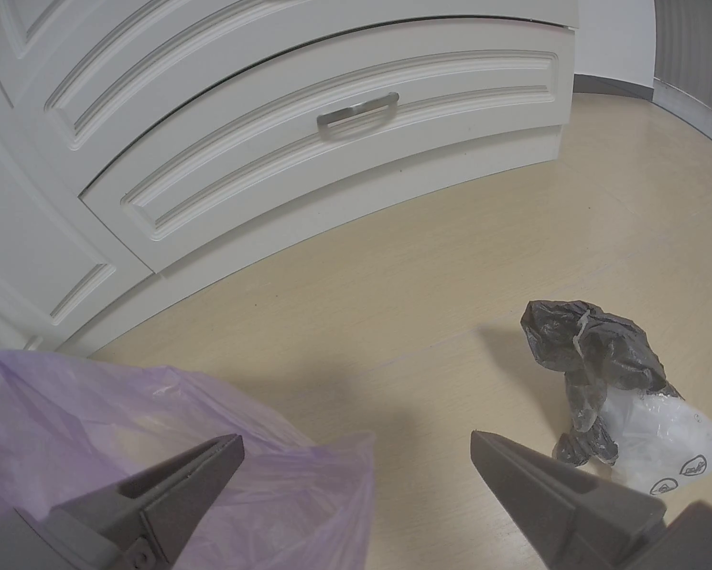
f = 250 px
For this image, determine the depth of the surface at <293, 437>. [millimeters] 215 millimeters
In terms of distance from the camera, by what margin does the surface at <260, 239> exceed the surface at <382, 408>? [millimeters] 178 millimeters
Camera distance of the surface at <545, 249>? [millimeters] 278 millimeters
